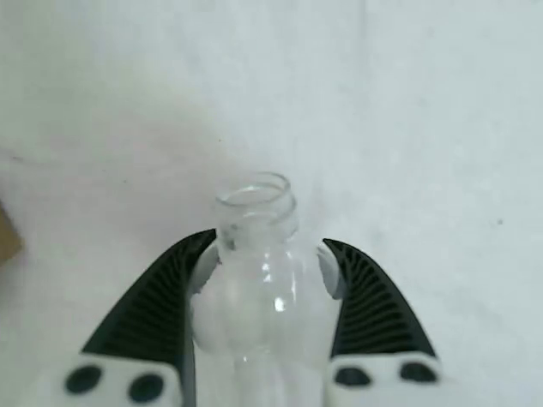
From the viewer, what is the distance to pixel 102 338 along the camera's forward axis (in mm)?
87

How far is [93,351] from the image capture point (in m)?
0.084

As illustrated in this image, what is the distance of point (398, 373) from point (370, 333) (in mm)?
13

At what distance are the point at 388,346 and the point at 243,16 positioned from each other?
0.111m

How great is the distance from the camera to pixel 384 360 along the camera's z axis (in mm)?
80

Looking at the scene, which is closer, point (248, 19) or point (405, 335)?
point (405, 335)

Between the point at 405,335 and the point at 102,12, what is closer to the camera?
the point at 405,335

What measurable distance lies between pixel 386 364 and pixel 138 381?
4.9cm

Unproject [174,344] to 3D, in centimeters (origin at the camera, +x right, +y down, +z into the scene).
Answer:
(-2.1, 3.1, 8.6)

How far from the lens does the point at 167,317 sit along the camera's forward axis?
9.3 cm

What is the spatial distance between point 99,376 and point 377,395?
0.173 ft

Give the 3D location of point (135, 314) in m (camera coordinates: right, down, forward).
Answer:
(-0.033, 0.027, 0.093)

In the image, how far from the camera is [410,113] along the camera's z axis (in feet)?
0.468

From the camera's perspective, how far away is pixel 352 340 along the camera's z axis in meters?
0.087

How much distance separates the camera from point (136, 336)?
0.286ft

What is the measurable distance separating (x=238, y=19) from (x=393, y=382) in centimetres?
11.8

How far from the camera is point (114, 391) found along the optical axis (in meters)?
0.072

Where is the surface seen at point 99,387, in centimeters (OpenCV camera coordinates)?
(-3.2, 3.4, 7.2)

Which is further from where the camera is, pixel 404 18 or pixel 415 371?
pixel 404 18

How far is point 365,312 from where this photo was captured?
9.6 cm
